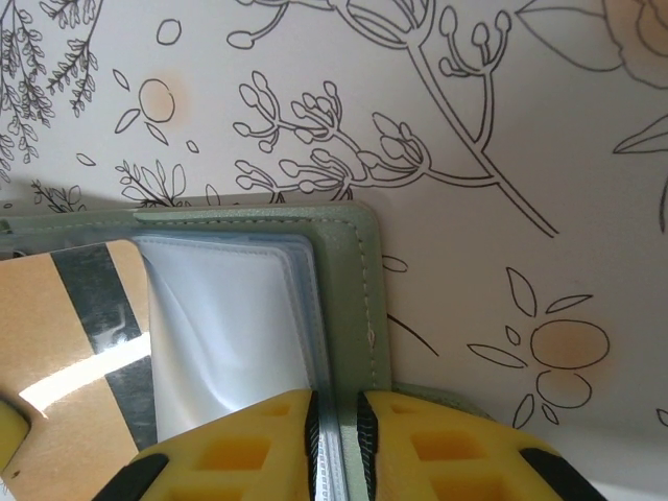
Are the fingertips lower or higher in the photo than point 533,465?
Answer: In the photo, the fingertips appear higher than point 533,465.
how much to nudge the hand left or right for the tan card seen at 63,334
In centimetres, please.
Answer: 7.4 centimetres to the left to line up with the tan card seen at 63,334.
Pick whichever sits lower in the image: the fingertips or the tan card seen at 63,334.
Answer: The fingertips are lower in the image.
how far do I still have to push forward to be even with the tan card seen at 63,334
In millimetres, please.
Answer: The tan card seen at 63,334 is 19 millimetres ahead.
